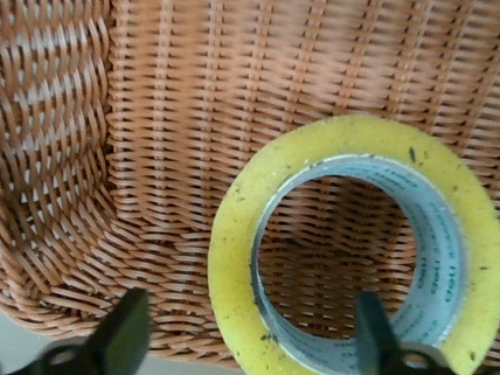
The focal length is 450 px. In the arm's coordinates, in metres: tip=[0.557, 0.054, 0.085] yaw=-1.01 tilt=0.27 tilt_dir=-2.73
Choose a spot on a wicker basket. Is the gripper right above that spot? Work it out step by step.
Wicker basket: pixel (145, 23)
Spot straight below the gripper: (252, 325)
Error right in the picture ≈ -0.053 m
Error up in the picture ≈ 0.100 m
Picture right, in the arm's axes = (cos(yaw), sin(yaw)) = (cos(-1.01), sin(-1.01)) = (0.532, -0.847)
Picture up, in the arm's axes = (-sin(yaw), cos(yaw)) = (0.847, 0.532)
Move = error right × picture right + error up × picture up = -0.053 × (0.532, -0.847) + 0.100 × (0.847, 0.532) = (0.057, 0.098) m
Goal = tip + move = (0.557, 0.054) + (0.057, 0.098) = (0.614, 0.152) m
Length of the move = √(0.057² + 0.098²) = 0.113 m
Lined up (within 0.02 m)? 0.113 ≥ 0.02, so no
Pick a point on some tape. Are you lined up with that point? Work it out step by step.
Tape: pixel (452, 310)
Spot straight below the gripper: (252, 325)
Error right in the picture ≈ 0.076 m
Error up in the picture ≈ -0.002 m
Picture right, in the arm's axes = (cos(yaw), sin(yaw)) = (cos(-1.01), sin(-1.01)) = (0.532, -0.847)
Picture up, in the arm's axes = (-sin(yaw), cos(yaw)) = (0.847, 0.532)
Move = error right × picture right + error up × picture up = 0.076 × (0.532, -0.847) + (-0.002) × (0.847, 0.532) = (0.039, -0.065) m
Goal = tip + move = (0.557, 0.054) + (0.039, -0.065) = (0.596, -0.011) m
Length of the move = √(0.039² + (-0.065)²) = 0.076 m
Lined up (within 0.02 m)? 0.076 ≥ 0.02, so no
